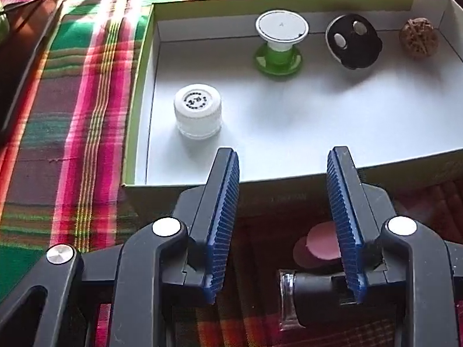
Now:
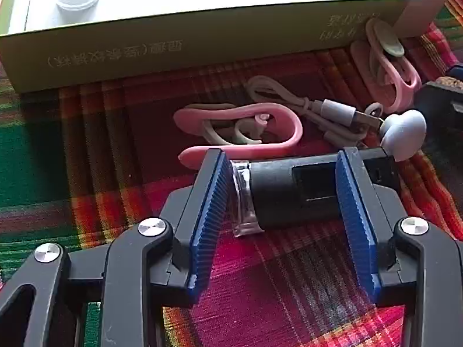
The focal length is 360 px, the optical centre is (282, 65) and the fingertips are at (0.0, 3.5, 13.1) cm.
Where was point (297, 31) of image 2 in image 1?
[414, 178]
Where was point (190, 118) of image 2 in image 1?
[308, 254]
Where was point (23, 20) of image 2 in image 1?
[145, 144]
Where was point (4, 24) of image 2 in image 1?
[131, 161]
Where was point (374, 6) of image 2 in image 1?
out of view
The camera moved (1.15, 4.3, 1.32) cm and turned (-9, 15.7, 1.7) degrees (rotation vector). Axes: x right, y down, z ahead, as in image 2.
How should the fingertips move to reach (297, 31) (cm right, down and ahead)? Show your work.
In image 1: (414, 178)
Lens distortion: too large to triangulate
Depth by eye ≈ 17.1 cm
Right of the camera = (x - centre x) * depth / focal length = (297 - 282) * 17.1 / 360 = 0.7 cm
Down from the camera = (y - centre y) * depth / focal length = (31 - 65) * 17.1 / 360 = -1.6 cm
Offset = (right, down, depth) - fingertips = (0.7, -1.6, 17.1) - (0.0, 3.5, 13.1) = (0.7, -5.1, 4.0) cm
Is that point where the fingertips would close? no
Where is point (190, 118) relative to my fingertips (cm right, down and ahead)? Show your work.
In image 1: (308, 254)
Lens distortion: too large to triangulate
Depth by eye ≈ 13.6 cm
Right of the camera = (x - centre x) * depth / focal length = (190 - 282) * 13.6 / 360 = -3.5 cm
Down from the camera = (y - centre y) * depth / focal length = (118 - 65) * 13.6 / 360 = 2.0 cm
Offset = (right, down, depth) - fingertips = (-3.5, 2.0, 13.6) - (0.0, 3.5, 13.1) = (-3.5, -1.5, 0.5) cm
Is that point where the fingertips would close? maybe
